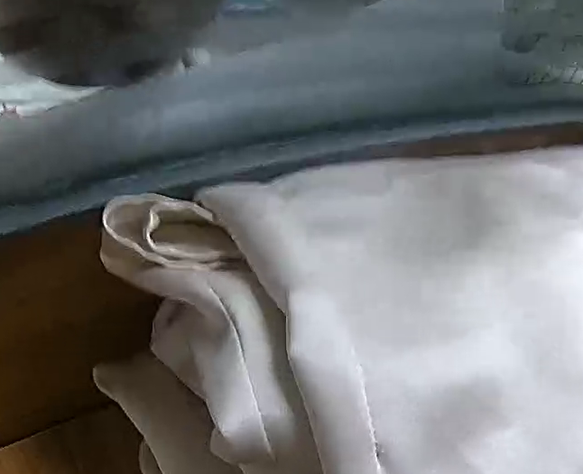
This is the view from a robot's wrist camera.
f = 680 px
<question>How far off is the spot at x=310, y=110 from whoever took this picture?</question>
<answer>It's 8.2 in away.</answer>
<question>How far off is the spot at x=12, y=259 from whoever took this picture?</question>
<answer>It's 6.9 in away.</answer>
<question>How far off is the spot at x=293, y=18 from whoever took this picture?</question>
<answer>It's 6.9 in away.</answer>
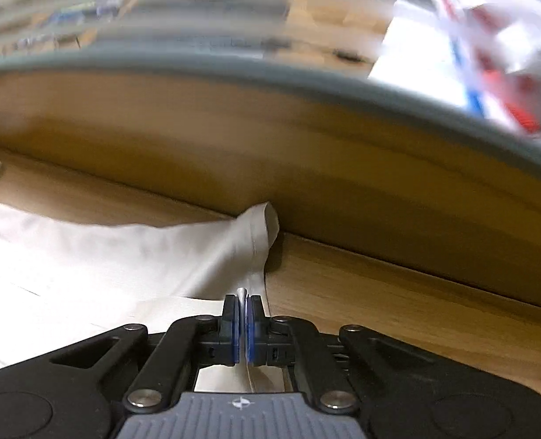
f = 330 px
<question>How far off is the spot at x=271, y=154 from whoever took this picture?</question>
<answer>It's 6.5 in away.</answer>
<question>How far off is the spot at x=527, y=172 from whoever took this picture?</question>
<answer>It's 4.4 in away.</answer>
<question>How far off is the spot at x=276, y=80 from whoever took this picture?</question>
<answer>It's 5.0 in away.</answer>
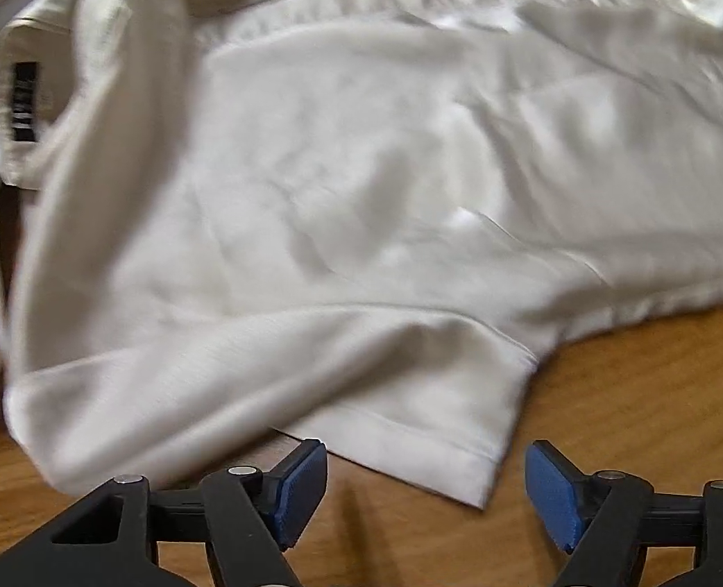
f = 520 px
<question>How far off is the spot at x=196, y=356 from whoever took this picture?</question>
<answer>It's 7.2 in away.</answer>
<question>How far off is the spot at x=694, y=358 from whoever took this picture?</question>
<answer>It's 7.1 in away.</answer>
<question>How far off is the spot at x=237, y=538 from whoever took this picture?</question>
<answer>It's 2.8 in away.</answer>
